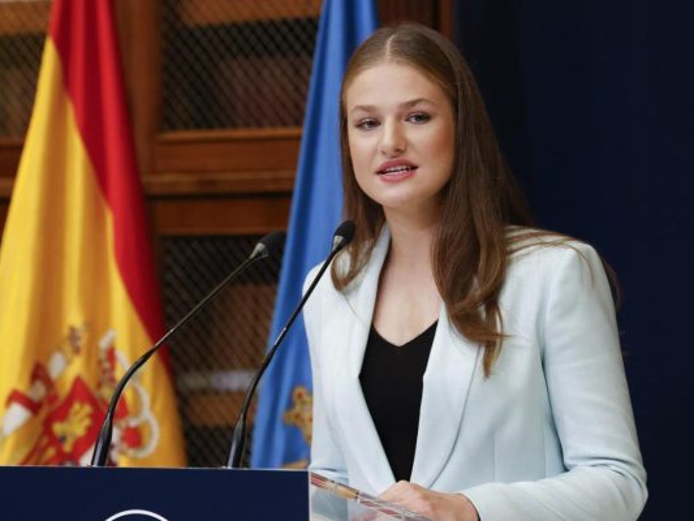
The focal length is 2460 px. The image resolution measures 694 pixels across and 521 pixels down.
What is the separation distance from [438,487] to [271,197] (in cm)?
257

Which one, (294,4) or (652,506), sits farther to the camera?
(294,4)

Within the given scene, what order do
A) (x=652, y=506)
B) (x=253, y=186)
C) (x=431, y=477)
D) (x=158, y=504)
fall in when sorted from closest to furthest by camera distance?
1. (x=158, y=504)
2. (x=431, y=477)
3. (x=652, y=506)
4. (x=253, y=186)

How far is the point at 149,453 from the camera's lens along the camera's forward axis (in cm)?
558

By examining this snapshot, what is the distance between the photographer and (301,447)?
543 cm

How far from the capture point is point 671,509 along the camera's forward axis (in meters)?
4.91

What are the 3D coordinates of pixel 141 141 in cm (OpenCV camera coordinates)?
(-52, -30, 622)

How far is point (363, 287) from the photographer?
154 inches

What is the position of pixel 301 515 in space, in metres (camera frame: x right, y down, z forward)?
(-0.04, 0.25, 2.42)

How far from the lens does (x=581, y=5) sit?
16.9ft

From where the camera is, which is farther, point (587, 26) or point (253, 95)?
point (253, 95)

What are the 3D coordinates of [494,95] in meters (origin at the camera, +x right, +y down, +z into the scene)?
(0.31, -0.35, 5.27)

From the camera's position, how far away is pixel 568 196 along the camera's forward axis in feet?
17.0

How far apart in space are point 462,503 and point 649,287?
1981 millimetres

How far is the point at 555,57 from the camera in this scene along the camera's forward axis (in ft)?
17.0

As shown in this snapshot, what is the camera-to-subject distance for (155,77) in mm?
6200

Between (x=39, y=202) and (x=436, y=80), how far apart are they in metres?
2.18

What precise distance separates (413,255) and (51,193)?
2009mm

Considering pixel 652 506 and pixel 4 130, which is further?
pixel 4 130

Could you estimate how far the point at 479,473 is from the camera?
11.6 ft

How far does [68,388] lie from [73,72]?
2.49 ft

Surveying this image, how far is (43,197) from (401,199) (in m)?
2.19

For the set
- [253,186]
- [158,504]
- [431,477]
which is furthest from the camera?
[253,186]
